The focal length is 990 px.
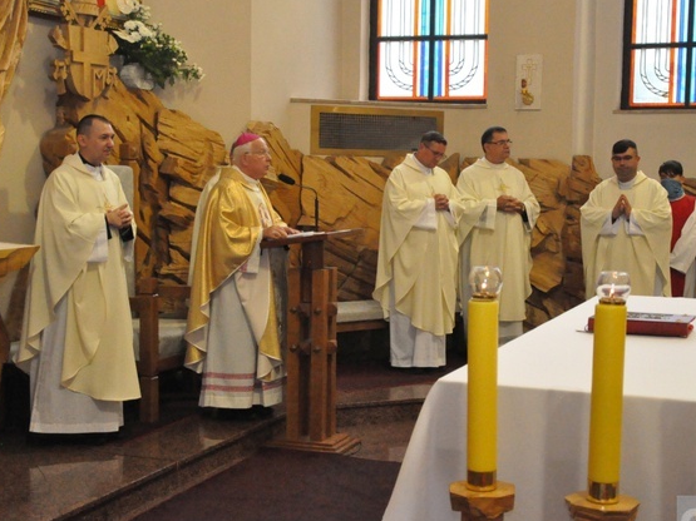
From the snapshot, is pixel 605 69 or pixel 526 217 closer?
pixel 526 217

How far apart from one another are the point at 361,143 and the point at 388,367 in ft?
8.38

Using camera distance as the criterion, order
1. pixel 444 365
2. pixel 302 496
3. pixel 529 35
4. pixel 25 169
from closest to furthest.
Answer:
pixel 302 496 < pixel 25 169 < pixel 444 365 < pixel 529 35

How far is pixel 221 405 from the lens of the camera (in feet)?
18.8

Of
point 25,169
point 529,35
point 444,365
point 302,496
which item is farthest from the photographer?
point 529,35

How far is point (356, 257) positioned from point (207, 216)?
3.28m

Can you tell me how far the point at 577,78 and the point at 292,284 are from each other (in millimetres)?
5185

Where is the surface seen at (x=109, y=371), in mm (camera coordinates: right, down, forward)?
(-1252, 583, 5240)

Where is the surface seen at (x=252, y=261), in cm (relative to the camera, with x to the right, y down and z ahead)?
(-55, 0, 570)

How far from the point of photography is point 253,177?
6056mm

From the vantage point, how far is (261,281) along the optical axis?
19.0ft

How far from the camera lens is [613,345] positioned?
1283mm

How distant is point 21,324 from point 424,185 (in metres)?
3.50

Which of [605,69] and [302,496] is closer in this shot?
[302,496]

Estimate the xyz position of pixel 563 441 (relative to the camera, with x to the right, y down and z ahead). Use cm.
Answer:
(39, 33, 178)

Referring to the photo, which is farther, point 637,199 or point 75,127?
point 637,199

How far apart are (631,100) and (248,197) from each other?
5525 mm

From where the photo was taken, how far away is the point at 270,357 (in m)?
5.76

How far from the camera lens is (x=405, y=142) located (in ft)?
31.9

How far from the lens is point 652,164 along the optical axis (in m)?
9.74

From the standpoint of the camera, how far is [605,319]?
128 centimetres

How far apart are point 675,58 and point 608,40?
722mm

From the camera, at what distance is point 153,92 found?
7540 millimetres
